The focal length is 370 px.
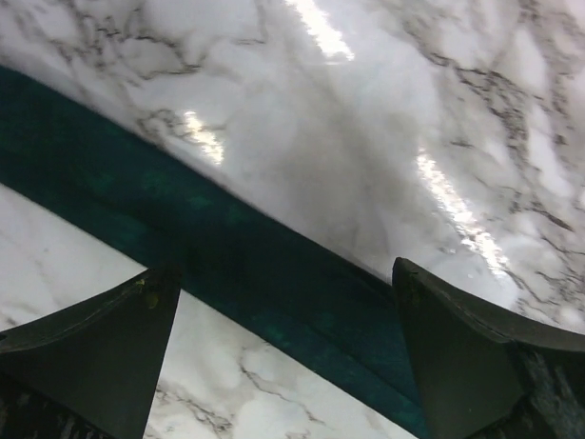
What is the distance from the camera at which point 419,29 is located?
130mm

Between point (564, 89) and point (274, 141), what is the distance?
108mm

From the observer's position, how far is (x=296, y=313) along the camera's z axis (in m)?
0.160

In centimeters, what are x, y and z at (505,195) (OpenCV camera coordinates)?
(8.4, -0.9, 14.6)

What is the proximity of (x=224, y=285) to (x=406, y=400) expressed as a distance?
0.100m

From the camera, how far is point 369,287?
0.158 meters

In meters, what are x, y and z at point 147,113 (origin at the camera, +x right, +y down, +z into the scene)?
(-0.058, -0.042, 0.149)

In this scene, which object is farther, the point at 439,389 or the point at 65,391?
the point at 439,389

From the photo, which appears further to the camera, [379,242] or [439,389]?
[379,242]

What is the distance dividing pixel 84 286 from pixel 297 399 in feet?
0.387

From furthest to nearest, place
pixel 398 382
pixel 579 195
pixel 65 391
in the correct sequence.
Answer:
1. pixel 398 382
2. pixel 579 195
3. pixel 65 391

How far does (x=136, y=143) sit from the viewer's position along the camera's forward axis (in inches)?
5.81

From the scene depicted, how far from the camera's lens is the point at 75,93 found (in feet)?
0.491

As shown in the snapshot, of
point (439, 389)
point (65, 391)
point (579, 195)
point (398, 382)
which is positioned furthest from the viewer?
point (398, 382)

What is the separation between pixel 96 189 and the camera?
0.499 feet

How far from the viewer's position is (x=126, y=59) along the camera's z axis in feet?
0.471

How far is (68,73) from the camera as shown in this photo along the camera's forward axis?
0.147 metres

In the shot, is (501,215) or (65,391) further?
(501,215)

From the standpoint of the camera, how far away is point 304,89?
5.53 inches

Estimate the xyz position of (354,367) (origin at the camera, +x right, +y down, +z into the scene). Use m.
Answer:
(0.028, 0.066, 0.166)

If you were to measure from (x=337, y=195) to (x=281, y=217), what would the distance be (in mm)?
25

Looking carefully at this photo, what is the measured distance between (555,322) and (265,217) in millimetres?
135

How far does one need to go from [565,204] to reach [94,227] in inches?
7.70
